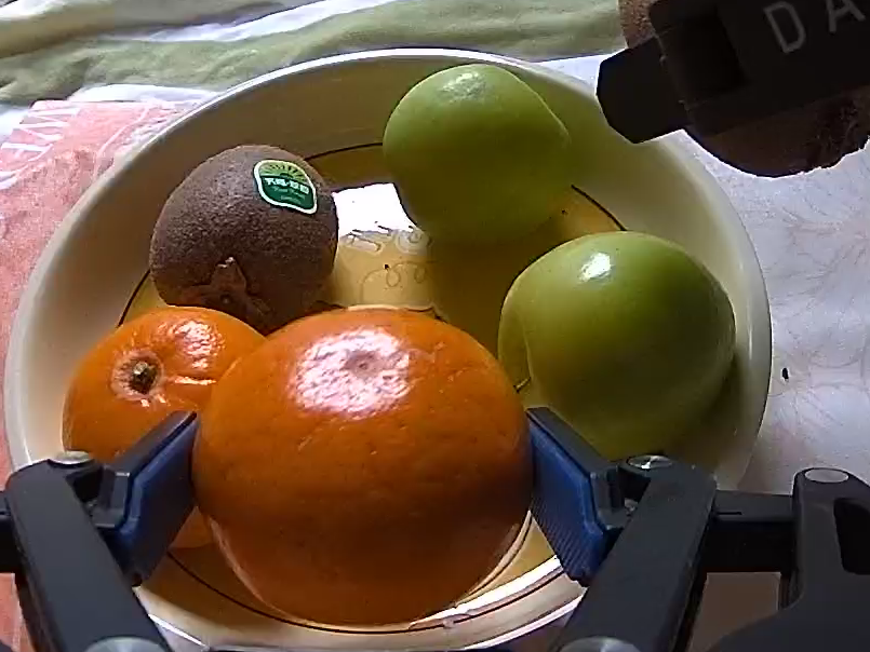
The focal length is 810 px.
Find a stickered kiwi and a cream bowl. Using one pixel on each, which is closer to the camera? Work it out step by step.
Stickered kiwi: pixel (245, 242), depth ≈ 20.3 cm
Cream bowl: pixel (72, 253), depth ≈ 22.8 cm
Depths: 20.3 < 22.8
Closer: stickered kiwi
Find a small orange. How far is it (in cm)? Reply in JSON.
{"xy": [148, 377], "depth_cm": 17.2}
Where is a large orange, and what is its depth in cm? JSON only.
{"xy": [364, 458], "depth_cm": 11.5}
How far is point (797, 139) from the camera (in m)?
0.136
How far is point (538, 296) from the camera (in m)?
0.171
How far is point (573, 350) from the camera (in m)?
0.164
